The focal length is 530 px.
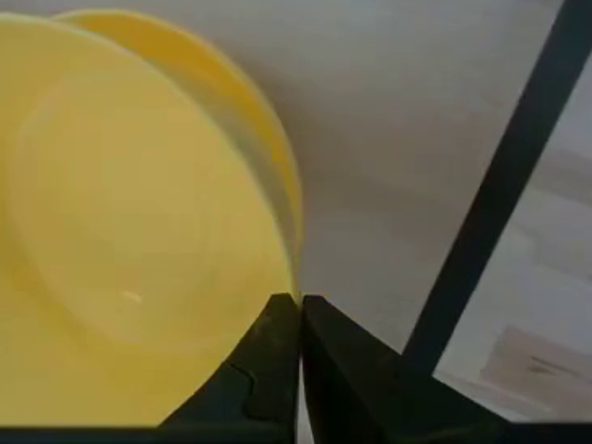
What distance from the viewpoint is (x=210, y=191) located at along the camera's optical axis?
152 mm

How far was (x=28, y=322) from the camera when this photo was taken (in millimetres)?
157

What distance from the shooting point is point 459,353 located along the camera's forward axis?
35.7cm

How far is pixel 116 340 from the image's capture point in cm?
16.7

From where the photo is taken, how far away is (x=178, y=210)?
0.514ft

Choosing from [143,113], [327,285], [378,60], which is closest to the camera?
[143,113]

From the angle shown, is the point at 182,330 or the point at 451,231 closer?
the point at 182,330

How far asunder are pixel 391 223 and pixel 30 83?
0.127 metres

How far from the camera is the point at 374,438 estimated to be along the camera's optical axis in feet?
0.204

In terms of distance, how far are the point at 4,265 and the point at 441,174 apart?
5.79 inches

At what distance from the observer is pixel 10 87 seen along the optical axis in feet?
0.438

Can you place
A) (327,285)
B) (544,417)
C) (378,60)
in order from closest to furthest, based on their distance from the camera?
(378,60) → (327,285) → (544,417)

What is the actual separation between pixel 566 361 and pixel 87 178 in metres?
0.314

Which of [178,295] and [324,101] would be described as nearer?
[178,295]

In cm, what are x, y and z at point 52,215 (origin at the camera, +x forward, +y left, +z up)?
(15.9, 7.6, 0.2)

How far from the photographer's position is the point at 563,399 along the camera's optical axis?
351 millimetres

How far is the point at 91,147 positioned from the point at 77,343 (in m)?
0.062

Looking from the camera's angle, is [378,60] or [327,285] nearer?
[378,60]

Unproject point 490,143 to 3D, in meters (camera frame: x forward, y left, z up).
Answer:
(0.183, -0.064, 0.026)

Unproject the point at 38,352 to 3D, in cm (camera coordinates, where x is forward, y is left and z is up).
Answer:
(15.5, 7.9, -4.0)

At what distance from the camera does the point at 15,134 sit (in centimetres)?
14.8

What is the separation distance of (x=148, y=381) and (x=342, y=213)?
90mm

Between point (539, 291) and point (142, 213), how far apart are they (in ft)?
0.874
